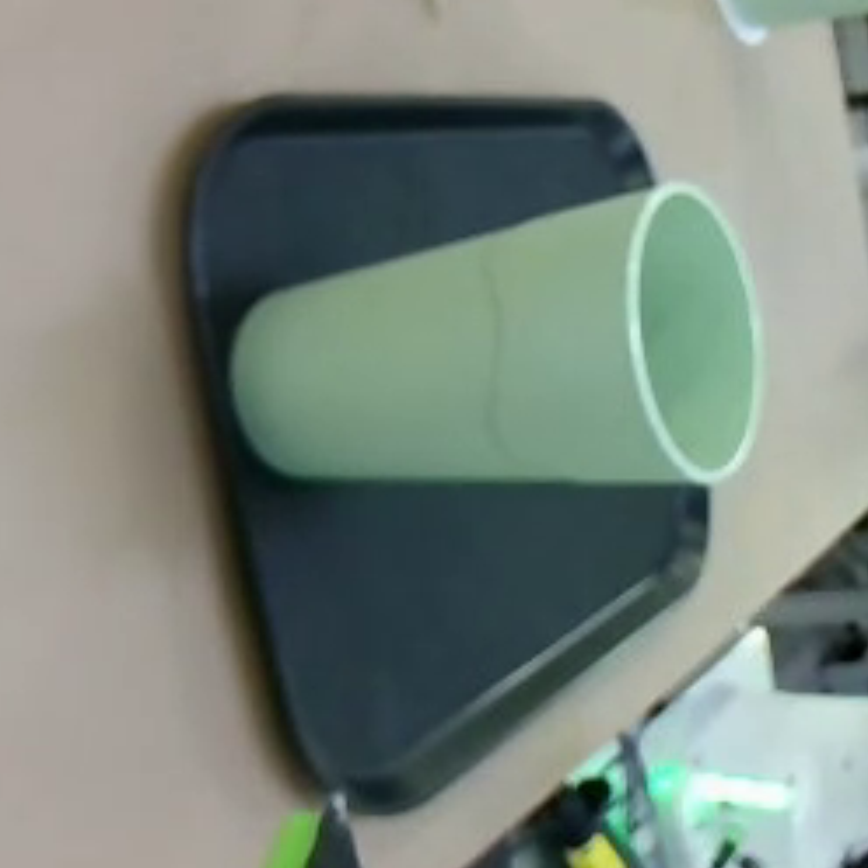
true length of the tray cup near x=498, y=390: 17.2 cm
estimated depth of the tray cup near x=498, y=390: 35.1 cm
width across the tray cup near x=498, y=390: 7.3 cm
